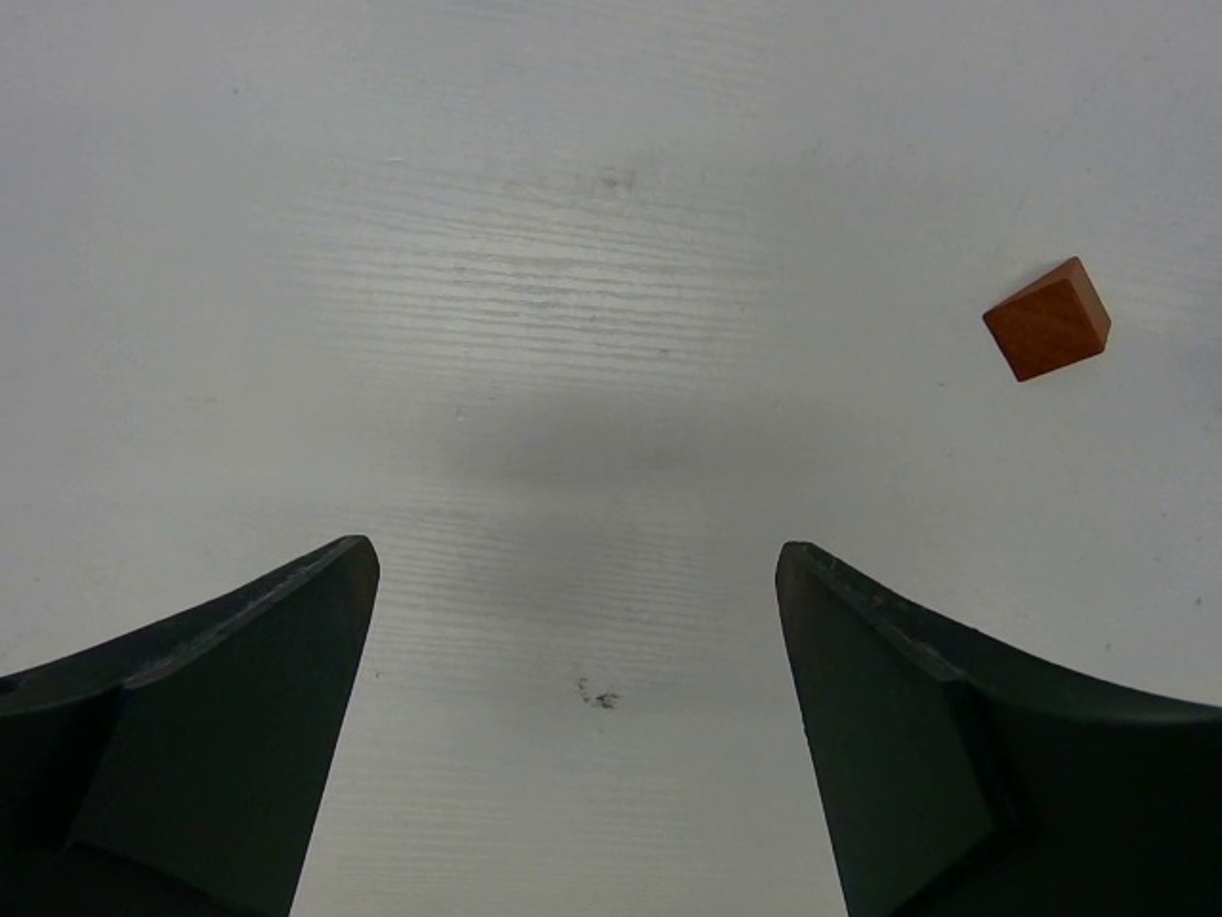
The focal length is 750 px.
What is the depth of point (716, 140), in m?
0.255
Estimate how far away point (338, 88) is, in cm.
24.6
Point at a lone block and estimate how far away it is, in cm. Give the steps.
Pixel: (1047, 319)
Edges: (1029, 286), (1074, 364)
Size in pixels = sqrt((1074 - 1029)^2 + (364 - 286)^2) = 90 px
Real size ≈ 3.1 cm
Distance from the camera = focal length * real size / size in pixels = 750 * 3.1 / 90 = 25.8 cm
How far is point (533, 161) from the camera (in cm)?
25.3
